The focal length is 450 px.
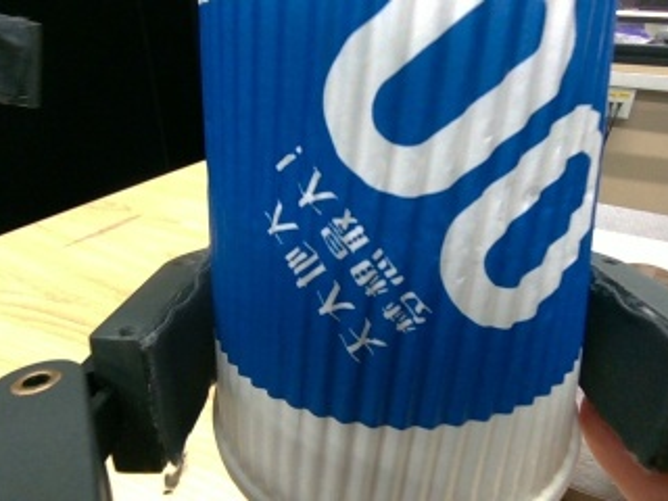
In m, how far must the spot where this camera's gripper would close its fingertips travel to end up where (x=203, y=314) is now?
0.048

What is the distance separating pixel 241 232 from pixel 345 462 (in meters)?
0.036

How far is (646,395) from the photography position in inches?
2.75

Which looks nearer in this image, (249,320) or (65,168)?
(249,320)

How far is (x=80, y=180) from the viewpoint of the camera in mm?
1188

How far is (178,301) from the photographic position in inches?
2.96

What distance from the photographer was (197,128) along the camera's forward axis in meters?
1.464

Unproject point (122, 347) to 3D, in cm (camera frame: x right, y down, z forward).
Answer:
(-3.0, 1.4, 6.5)

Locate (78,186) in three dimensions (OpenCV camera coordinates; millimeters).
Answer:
(-658, -165, 1188)

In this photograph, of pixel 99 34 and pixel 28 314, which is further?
pixel 99 34

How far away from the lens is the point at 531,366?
64mm

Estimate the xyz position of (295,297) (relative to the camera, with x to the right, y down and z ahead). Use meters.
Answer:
(-0.005, 0.006, 0.061)

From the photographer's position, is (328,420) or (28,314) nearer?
(328,420)

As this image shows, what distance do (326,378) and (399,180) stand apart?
2.9 cm

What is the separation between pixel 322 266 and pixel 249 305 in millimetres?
14

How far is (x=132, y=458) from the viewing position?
0.072m

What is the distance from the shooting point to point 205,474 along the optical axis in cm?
21.2

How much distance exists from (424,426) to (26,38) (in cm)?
14.6

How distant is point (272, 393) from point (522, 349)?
0.121 ft

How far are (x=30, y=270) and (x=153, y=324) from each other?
381 mm

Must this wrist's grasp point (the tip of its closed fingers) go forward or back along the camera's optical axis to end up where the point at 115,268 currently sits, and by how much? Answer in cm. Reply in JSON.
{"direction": "forward", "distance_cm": 26.9}

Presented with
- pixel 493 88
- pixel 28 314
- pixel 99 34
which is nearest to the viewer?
pixel 493 88

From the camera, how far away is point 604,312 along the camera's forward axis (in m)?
0.079

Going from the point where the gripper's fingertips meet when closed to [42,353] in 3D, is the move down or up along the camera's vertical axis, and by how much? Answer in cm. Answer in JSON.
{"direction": "down", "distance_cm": 5.6}

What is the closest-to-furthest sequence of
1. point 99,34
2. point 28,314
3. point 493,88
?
point 493,88
point 28,314
point 99,34

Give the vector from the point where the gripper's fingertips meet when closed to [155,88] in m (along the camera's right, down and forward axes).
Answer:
(-0.522, -0.472, 1.200)

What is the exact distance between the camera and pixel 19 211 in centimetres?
107.7
